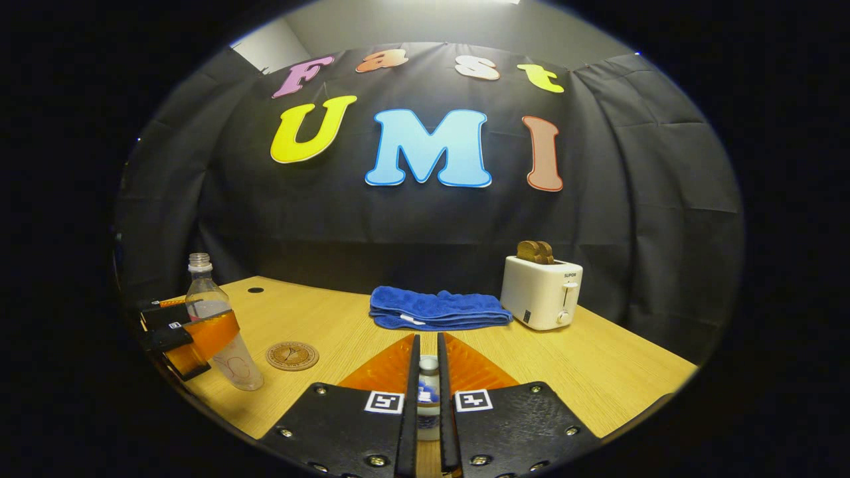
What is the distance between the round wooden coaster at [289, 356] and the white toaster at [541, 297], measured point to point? Approximately 49.0 centimetres
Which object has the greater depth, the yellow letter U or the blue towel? The yellow letter U
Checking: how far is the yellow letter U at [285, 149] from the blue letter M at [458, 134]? Approximately 61.4 centimetres
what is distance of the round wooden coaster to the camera Approximately 24.2 centimetres
